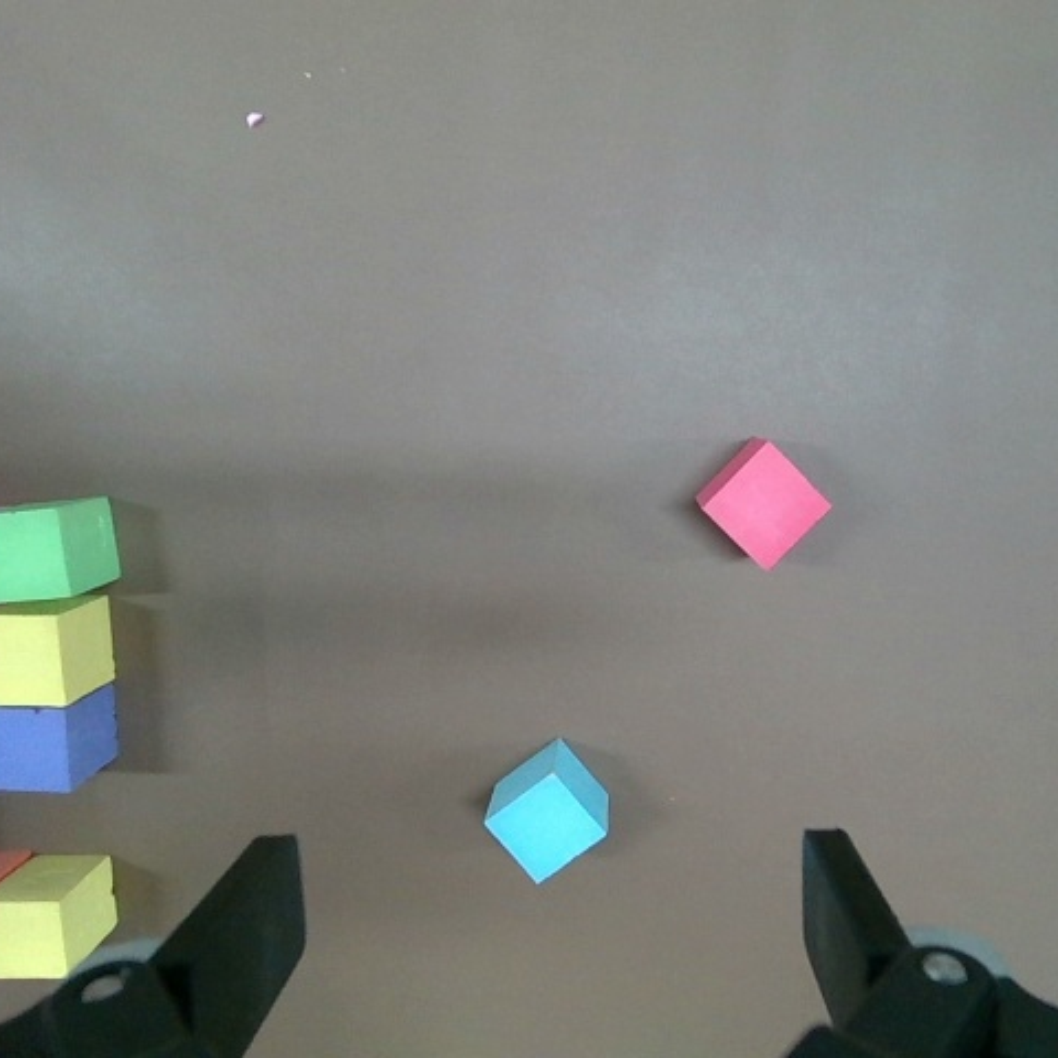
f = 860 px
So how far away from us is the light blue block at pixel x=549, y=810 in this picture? ~570mm
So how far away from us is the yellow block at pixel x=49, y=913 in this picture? ~580mm
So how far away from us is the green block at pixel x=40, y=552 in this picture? ~538mm
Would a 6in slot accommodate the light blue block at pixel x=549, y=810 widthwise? yes
